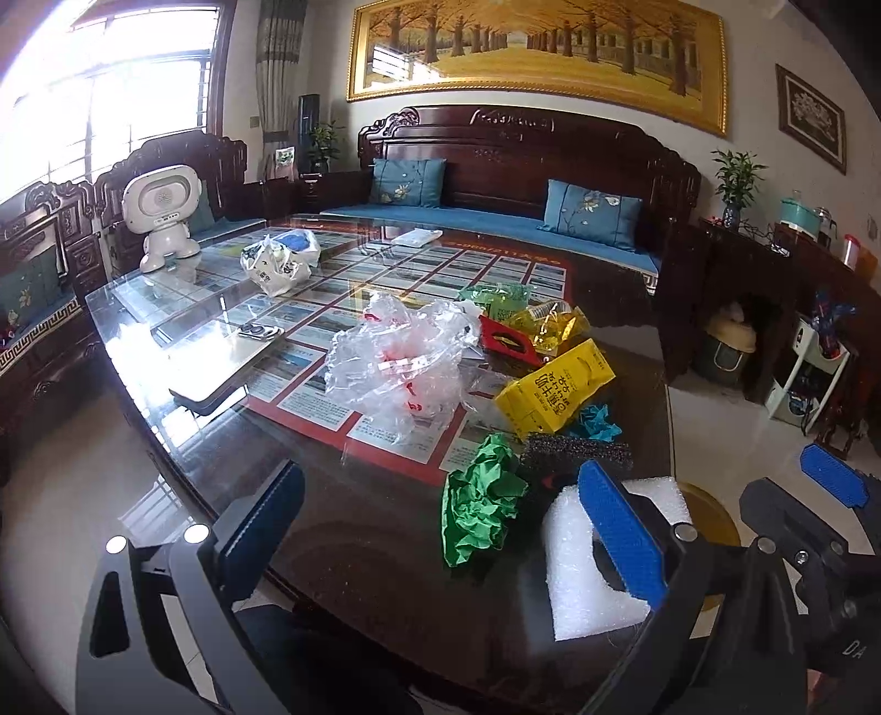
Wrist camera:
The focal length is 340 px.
- Quick one: is the green packet at (500, 301) closer to the lens than the yellow packet at (543, 400), or farther?
a: closer
b: farther
- b
- Is the yellow packet at (543, 400) too wide to go between the gripper's fingers at their full opening of 9 cm?
a: Yes
b: No
- b
